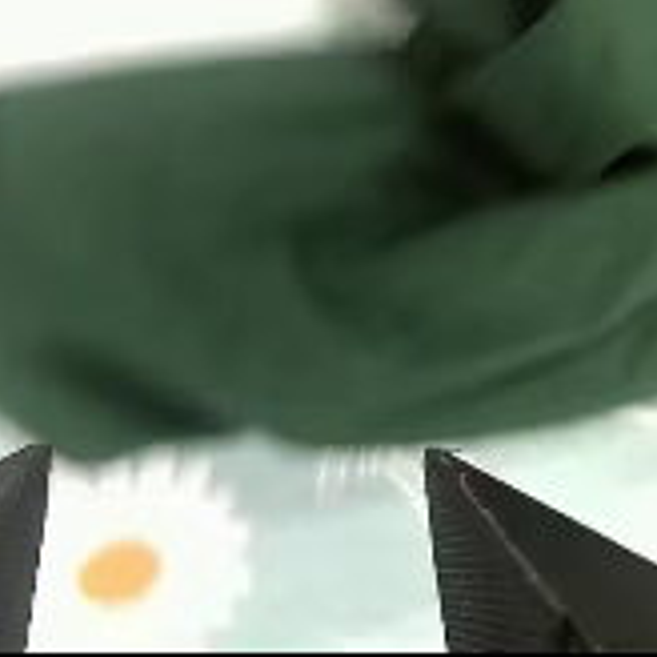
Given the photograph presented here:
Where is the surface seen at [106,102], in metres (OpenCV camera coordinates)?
(-0.080, -0.082, 0.343)

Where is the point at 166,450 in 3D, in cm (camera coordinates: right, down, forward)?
(-6.7, 5.0, 39.2)

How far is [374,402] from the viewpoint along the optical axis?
0.42 metres

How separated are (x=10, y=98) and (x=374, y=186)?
0.481ft

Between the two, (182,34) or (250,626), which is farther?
(250,626)

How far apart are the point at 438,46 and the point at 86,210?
0.15m

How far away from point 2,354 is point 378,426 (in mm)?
169

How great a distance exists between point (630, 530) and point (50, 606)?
1.021 ft

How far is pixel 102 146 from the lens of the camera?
0.35 metres

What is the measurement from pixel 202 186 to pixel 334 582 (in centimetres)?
20.2

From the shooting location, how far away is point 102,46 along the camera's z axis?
0.34 meters

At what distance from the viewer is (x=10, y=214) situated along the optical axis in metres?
0.34

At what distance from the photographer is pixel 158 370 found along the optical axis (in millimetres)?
378

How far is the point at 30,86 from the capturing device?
33.0 cm

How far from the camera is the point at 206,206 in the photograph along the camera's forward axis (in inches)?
14.50

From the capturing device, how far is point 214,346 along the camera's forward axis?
1.259ft

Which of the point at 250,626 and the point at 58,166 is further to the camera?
the point at 250,626

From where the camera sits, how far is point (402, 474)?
1.481ft

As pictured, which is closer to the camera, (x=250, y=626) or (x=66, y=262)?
(x=66, y=262)

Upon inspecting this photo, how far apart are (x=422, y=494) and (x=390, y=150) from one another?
6.55 inches

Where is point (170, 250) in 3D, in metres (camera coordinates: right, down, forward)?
(-0.061, -0.030, 0.366)
